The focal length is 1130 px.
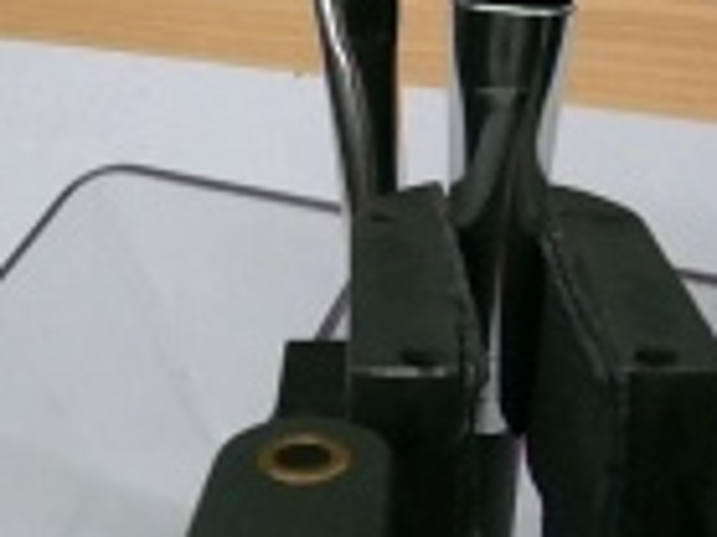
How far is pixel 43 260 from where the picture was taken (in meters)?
0.149

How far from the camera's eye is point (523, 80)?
94 millimetres

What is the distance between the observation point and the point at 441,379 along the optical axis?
0.078 metres

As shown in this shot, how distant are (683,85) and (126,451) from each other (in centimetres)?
21.9

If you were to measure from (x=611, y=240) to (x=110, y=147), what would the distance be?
0.817ft

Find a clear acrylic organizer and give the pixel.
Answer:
(74,369)

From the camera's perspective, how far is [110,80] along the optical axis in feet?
1.137

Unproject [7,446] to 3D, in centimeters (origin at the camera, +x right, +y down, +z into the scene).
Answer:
(-4.5, 2.3, 14.7)

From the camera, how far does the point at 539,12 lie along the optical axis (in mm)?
92

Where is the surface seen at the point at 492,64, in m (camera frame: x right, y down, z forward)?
(0.011, -0.017, 0.094)

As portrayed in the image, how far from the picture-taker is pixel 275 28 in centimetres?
38.3

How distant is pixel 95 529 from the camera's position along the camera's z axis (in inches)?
6.44

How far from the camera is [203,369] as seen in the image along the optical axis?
17.6 cm

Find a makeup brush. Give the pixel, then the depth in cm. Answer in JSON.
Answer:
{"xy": [513, 43], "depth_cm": 9.3}

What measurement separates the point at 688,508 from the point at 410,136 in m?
0.229

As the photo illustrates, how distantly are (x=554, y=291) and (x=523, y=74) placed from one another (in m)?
0.018
